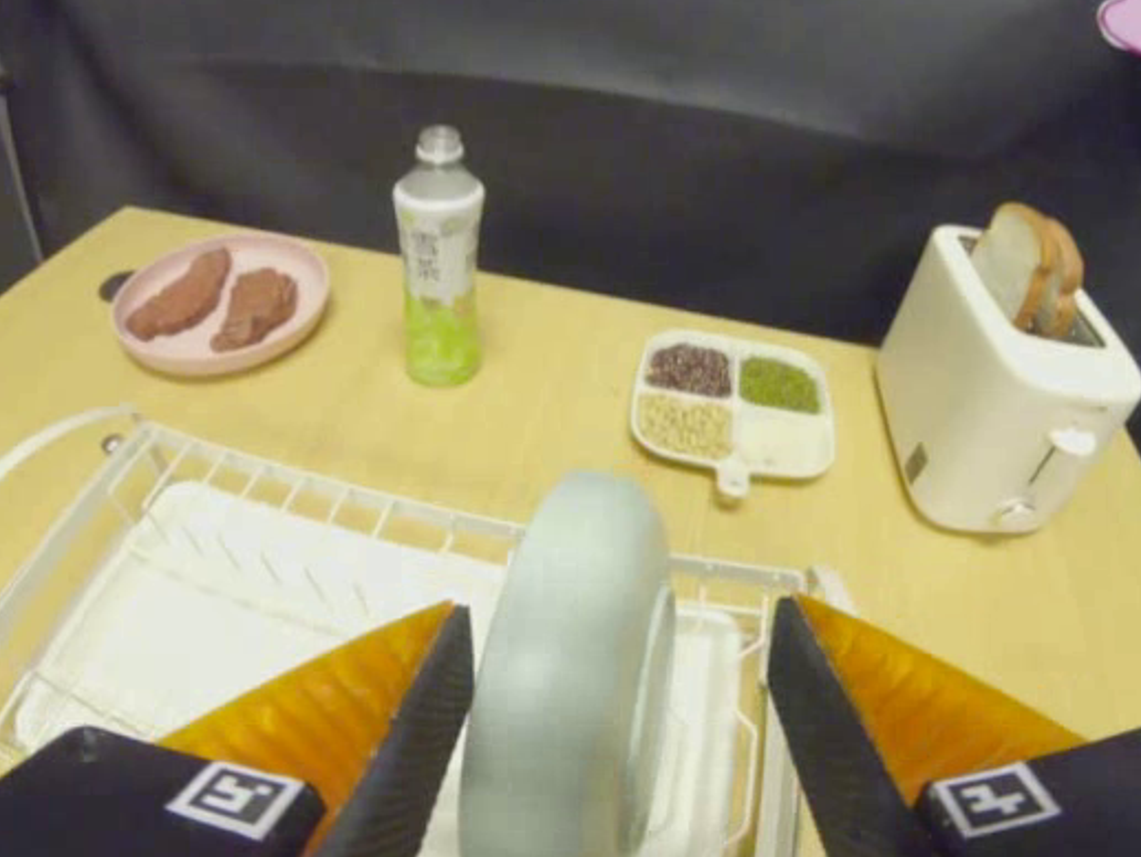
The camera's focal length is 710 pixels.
Let's figure out how wide the divided snack tray is. A rough figure will do.
172 mm or so.
What distance separates the light wooden table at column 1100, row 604 from the camera? A rough figure will do.
438 mm from the camera.
From the white toaster at column 1000, row 396, how far is the small bottle at column 438, row 259? A rough figure will do.
roughly 397 mm
